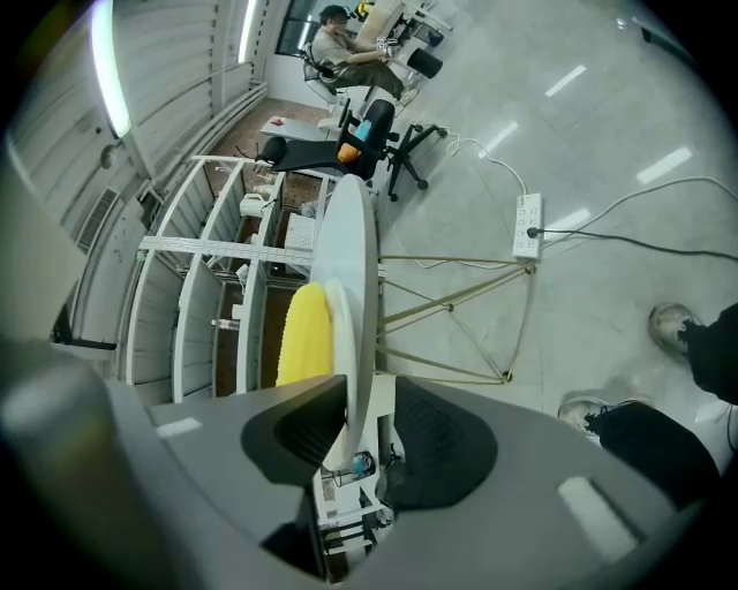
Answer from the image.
<question>Tell me how far into the scene point (293, 156) sits, measured from the camera.
[A] 946 mm
[B] 438 mm
[C] 202 mm
[D] 2046 mm</question>
<answer>[A]</answer>
<question>Point (399, 369) vs point (525, 255), which is nearer the lens?
[A] point (399, 369)
[B] point (525, 255)</question>
<answer>[B]</answer>
<question>So how far away from us is point (242, 370) in this picture?
[A] 172 mm
[B] 814 mm
[C] 374 mm</question>
<answer>[B]</answer>
